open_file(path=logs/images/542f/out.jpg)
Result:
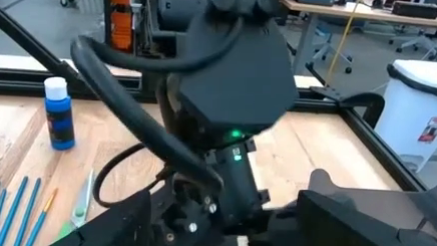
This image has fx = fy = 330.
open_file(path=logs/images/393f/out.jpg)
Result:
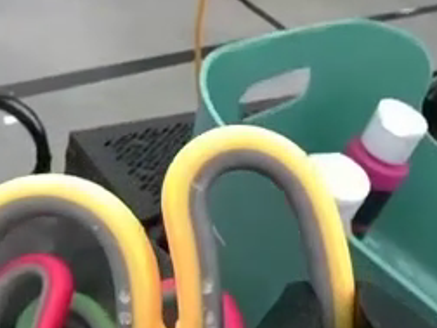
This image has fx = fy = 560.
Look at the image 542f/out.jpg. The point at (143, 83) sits 59.1 cm from the camera.
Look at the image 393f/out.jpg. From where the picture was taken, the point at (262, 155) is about 10.5 cm away.
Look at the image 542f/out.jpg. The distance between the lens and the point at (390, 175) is 50.4 cm.
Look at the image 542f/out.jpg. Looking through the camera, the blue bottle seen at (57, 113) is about 41.2 cm away.
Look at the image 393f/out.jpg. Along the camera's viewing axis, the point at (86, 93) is 183.9 cm out.
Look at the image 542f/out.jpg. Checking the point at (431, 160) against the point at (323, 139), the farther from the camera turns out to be the point at (431, 160).
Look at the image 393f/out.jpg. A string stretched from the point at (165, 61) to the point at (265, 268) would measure 200.6 cm.
